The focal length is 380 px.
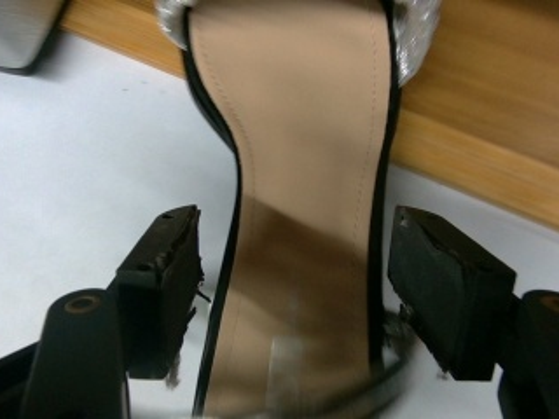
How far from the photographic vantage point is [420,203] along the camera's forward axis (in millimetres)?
160

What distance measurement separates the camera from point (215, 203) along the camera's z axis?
16.8 cm

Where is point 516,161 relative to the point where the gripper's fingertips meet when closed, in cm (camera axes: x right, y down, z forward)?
(8.8, -2.5, 3.7)

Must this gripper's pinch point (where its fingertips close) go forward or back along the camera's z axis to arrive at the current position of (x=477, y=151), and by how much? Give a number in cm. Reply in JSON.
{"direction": "forward", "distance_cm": 3.9}

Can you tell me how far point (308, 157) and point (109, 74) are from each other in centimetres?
13.5

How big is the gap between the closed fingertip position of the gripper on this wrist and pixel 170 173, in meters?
0.082

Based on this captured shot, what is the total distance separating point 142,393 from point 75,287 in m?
0.056

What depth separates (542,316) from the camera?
66 millimetres

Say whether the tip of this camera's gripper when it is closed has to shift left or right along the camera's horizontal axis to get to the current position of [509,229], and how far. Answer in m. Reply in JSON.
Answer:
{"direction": "right", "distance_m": 0.089}

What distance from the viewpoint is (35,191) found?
6.91 inches

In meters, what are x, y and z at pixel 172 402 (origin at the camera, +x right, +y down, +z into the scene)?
(-0.046, 0.083, 0.160)

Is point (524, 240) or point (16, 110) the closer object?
point (524, 240)

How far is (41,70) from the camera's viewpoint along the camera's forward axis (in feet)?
0.599

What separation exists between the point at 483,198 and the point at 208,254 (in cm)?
11.5

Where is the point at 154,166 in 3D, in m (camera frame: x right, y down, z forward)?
(-0.057, -0.020, 0.172)

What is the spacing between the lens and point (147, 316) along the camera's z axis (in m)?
0.072

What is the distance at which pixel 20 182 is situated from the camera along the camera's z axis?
0.177 metres

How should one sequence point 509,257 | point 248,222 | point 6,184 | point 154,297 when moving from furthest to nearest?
point 6,184 → point 509,257 → point 248,222 → point 154,297

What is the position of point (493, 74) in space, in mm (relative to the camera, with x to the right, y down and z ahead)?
(88, -56, 160)

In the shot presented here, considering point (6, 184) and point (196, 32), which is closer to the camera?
point (196, 32)

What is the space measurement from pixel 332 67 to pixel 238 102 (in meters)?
0.025

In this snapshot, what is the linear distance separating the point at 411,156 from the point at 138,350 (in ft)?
0.407

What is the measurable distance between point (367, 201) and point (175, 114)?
116 millimetres

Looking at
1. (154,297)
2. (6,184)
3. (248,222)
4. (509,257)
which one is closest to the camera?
(154,297)

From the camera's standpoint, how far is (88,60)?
0.593 feet

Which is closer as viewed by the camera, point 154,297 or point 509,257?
point 154,297

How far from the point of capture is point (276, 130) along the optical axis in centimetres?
9.4
